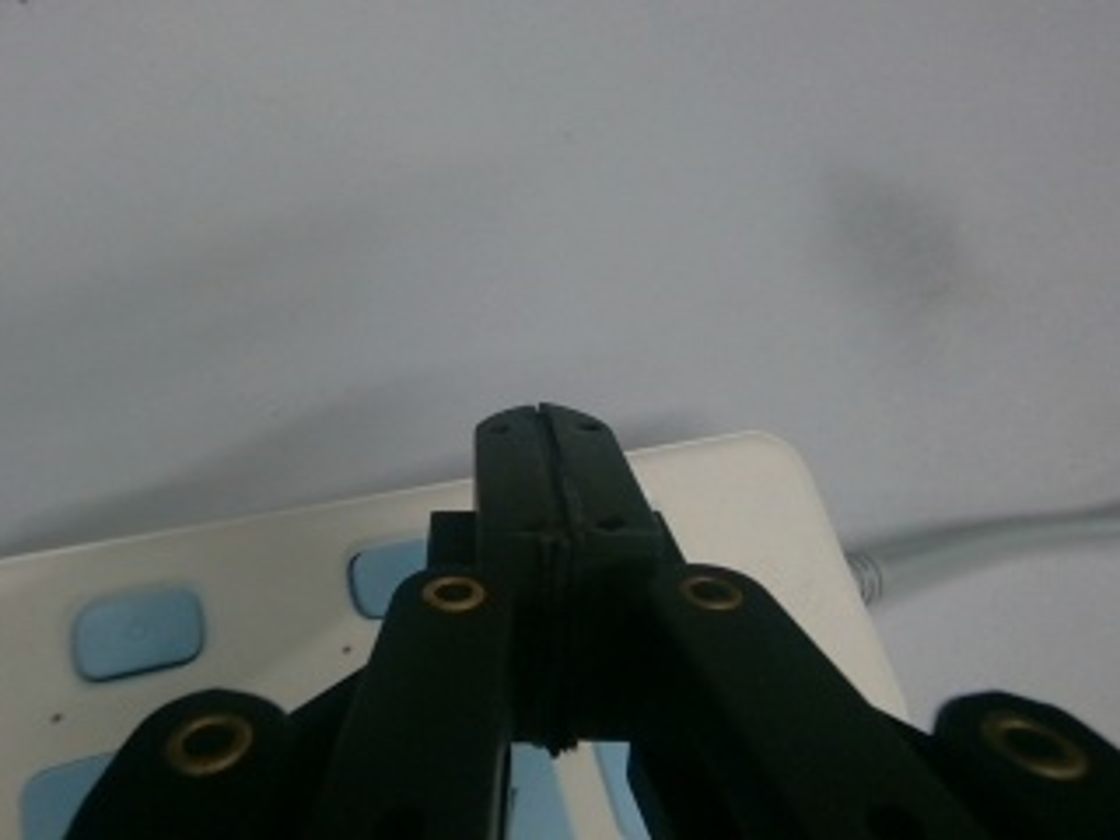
Question: Measure the width of the blue button located at [138, 631] from the image. Tell me briefly.
Answer: Close to 0.5 inches.

